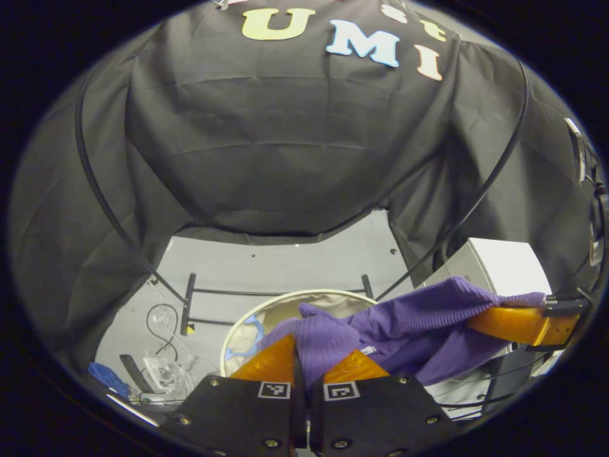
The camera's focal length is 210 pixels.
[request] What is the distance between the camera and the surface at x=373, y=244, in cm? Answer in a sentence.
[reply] Seen from the camera, the surface at x=373, y=244 lies at a depth of 122.9 centimeters.
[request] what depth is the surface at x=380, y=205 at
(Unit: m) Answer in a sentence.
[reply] The surface at x=380, y=205 has a depth from the camera of 1.286 meters.
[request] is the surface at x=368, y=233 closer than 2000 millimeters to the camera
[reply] Yes.
